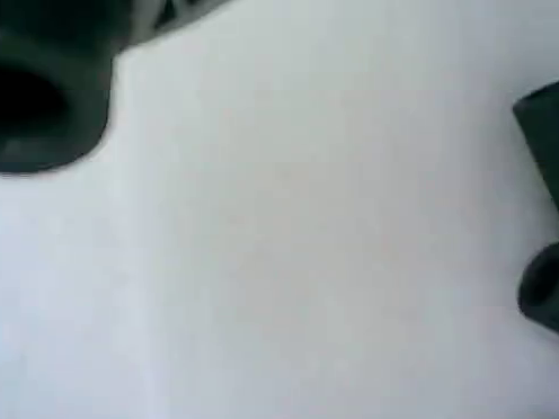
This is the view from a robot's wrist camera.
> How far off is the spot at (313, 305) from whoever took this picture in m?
About 0.238 meters
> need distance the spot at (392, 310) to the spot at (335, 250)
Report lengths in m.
About 0.038 meters
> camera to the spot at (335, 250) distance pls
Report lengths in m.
About 0.239 meters
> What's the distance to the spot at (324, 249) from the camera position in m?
About 0.239 meters
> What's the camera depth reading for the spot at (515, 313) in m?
About 0.235 meters
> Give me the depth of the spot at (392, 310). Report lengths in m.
About 0.236 meters
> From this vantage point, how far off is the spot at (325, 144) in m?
About 0.242 meters
